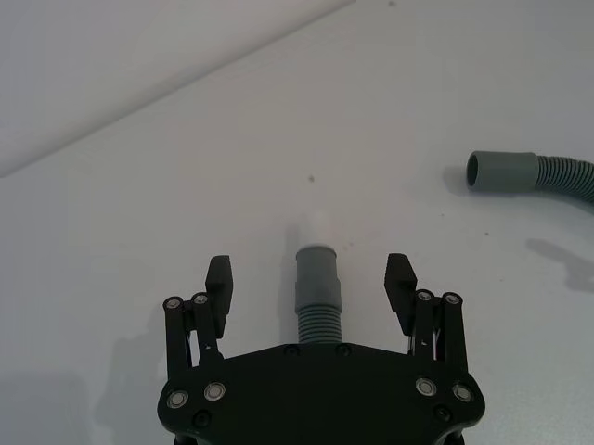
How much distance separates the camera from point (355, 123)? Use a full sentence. The scene depth at point (355, 123) is 35 centimetres.
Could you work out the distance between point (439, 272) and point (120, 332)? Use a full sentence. As the crow flies, point (439, 272) to point (120, 332) is 22 centimetres.
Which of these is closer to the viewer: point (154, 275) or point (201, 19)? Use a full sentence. Of point (201, 19) and point (154, 275), the one nearer the lens is point (154, 275).
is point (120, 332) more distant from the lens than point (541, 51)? No.
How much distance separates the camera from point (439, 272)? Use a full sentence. From the lens, point (439, 272) is about 26 centimetres away.
